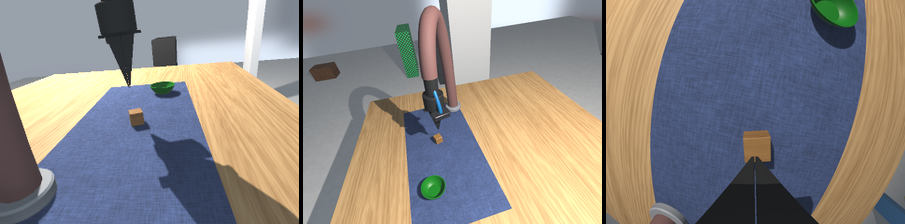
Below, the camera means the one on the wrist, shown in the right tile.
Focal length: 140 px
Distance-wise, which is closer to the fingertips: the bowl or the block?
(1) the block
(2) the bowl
(1) the block
